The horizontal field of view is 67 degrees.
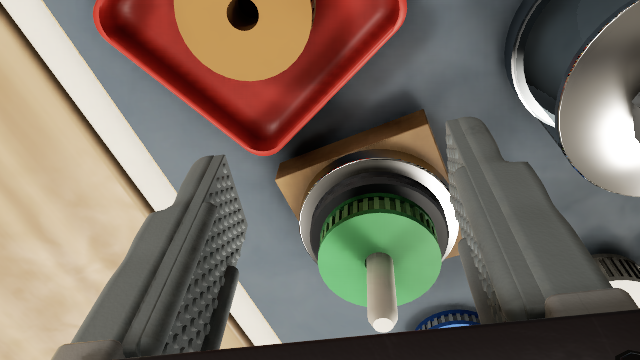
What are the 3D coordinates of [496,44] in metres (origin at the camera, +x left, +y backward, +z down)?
(-0.080, -0.221, -0.061)

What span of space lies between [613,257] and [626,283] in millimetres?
19

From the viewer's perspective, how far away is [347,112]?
24.3 centimetres

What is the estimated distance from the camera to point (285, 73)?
0.231 metres

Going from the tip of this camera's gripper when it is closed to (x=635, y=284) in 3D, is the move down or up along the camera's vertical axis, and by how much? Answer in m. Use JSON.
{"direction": "down", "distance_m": 0.057}

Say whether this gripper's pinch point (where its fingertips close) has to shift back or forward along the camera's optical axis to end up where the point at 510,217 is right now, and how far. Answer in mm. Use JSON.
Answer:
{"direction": "back", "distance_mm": 56}

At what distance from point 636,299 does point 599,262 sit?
0.025m

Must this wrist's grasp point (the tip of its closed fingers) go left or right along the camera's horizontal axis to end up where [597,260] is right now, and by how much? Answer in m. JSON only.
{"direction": "right", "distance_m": 0.149}

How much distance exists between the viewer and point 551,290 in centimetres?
7.9

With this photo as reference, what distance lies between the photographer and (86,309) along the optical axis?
343 mm

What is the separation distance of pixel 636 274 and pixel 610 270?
0.014 m

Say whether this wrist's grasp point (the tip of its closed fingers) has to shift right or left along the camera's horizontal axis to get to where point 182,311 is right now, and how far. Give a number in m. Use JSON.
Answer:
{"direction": "left", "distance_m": 0.036}

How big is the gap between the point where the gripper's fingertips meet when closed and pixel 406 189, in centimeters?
7.4

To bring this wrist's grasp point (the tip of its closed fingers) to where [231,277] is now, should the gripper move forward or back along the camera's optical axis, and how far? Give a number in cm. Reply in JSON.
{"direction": "back", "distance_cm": 1.8}

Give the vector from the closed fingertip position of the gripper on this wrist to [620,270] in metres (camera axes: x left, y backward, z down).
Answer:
(-0.157, -0.112, 0.050)

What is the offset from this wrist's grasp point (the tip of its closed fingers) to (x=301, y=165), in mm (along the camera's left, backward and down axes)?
(15, -93, -6)

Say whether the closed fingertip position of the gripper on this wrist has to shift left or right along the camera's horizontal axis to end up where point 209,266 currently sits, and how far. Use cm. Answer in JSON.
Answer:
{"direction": "left", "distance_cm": 3.5}

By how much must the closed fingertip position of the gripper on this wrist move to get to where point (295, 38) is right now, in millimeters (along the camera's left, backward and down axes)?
(16, -47, -57)

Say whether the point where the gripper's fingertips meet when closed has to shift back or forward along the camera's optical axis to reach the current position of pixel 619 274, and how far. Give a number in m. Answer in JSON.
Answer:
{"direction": "forward", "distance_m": 0.111}

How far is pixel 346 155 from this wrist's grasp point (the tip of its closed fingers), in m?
0.081
